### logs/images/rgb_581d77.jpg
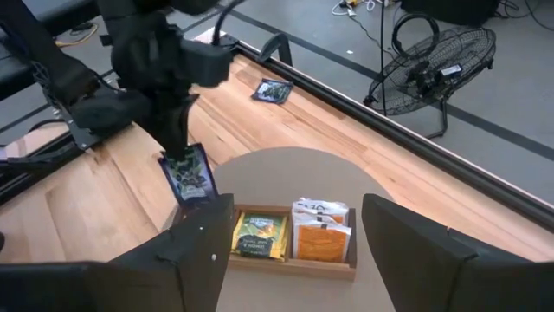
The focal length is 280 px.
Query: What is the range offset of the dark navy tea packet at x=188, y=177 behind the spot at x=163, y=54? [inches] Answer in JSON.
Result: {"answer_in": 3.1}
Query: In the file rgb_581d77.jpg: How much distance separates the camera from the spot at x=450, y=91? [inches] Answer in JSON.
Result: {"answer_in": 50.1}
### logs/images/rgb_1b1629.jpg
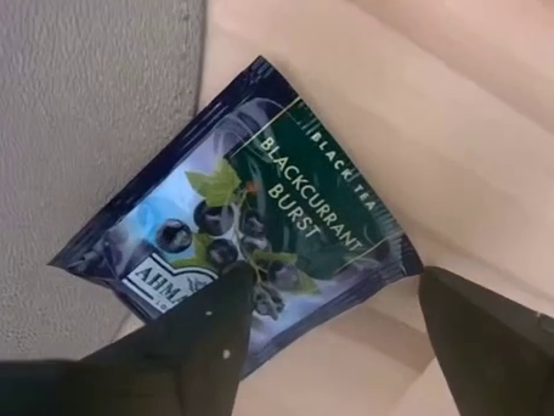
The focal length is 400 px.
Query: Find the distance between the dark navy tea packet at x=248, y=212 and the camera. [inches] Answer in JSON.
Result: {"answer_in": 4.0}
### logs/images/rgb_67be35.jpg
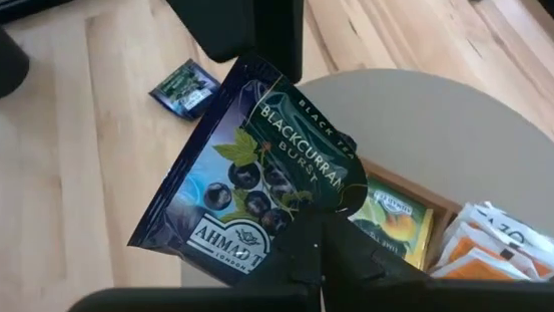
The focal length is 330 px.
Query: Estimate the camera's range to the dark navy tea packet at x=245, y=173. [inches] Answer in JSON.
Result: {"answer_in": 4.2}
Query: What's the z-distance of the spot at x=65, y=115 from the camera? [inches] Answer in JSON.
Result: {"answer_in": 15.5}
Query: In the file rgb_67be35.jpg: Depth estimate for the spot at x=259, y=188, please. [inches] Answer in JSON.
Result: {"answer_in": 4.2}
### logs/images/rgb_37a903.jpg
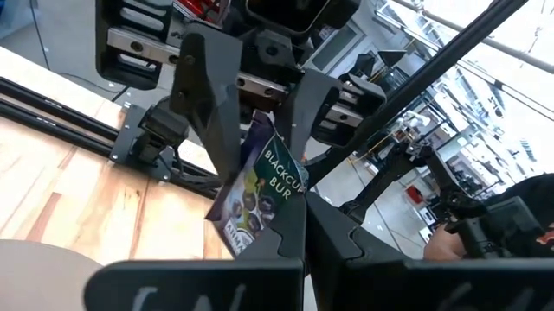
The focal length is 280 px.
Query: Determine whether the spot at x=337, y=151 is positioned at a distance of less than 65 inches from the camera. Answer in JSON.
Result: {"answer": true}
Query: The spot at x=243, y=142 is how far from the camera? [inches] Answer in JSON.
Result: {"answer_in": 5.0}
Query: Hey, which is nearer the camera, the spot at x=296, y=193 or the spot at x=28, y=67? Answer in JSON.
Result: {"answer": "spot at x=296, y=193"}
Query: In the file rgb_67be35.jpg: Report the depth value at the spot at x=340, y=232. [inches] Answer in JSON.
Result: {"answer_in": 3.2}
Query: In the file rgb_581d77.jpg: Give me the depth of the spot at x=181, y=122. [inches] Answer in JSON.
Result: {"answer_in": 12.4}
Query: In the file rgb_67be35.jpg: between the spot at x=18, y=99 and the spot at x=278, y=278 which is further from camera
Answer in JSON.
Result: {"answer": "spot at x=18, y=99"}
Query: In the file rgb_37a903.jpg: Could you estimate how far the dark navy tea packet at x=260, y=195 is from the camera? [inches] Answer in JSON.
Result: {"answer_in": 4.4}
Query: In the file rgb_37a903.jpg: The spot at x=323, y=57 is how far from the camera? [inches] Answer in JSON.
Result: {"answer_in": 213.5}
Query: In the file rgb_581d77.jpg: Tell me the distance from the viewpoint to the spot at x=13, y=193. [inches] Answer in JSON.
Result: {"answer_in": 21.5}
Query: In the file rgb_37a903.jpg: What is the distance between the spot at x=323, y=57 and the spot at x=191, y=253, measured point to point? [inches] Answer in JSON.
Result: {"answer_in": 213.5}
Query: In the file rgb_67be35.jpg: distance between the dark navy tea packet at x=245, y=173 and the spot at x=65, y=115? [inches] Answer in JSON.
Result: {"answer_in": 15.0}
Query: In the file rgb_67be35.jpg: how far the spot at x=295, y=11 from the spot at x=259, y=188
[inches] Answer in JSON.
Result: {"answer_in": 2.4}
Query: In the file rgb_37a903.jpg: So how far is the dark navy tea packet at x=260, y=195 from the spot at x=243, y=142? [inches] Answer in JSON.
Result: {"answer_in": 1.1}
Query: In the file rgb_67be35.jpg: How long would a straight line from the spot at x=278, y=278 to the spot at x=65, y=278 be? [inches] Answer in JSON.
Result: {"answer_in": 13.6}
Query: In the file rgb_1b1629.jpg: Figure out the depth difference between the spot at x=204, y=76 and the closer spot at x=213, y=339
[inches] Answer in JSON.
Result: {"answer_in": 0.9}
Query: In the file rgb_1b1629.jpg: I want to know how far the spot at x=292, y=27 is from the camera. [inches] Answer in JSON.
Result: {"answer_in": 3.4}
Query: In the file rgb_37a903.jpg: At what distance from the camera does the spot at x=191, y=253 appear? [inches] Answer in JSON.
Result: {"answer_in": 21.5}
